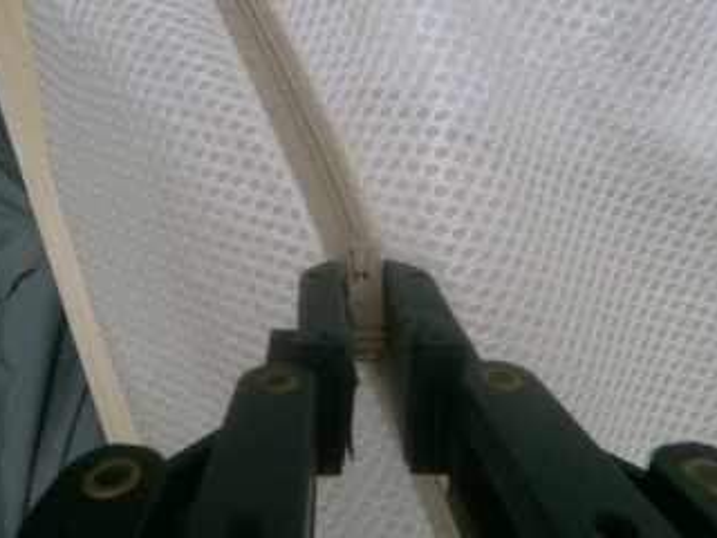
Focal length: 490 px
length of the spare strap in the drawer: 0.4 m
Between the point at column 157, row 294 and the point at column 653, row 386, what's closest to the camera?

The point at column 157, row 294

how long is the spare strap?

the spare strap is 0.4 m long.

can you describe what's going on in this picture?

a dark two-fingered gripper is pinching the pull of a beige zipper on a white mesh fabric item. the mesh has a cream-coloured edge on the left, and some grey-green fabric shows beyond it.

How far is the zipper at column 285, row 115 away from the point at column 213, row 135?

1.5 cm

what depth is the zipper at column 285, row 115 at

10.0 cm

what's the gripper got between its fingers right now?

it's holding the pull tab of a beige zipper.

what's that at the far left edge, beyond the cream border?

it's some wrinkled grey-green fabric.

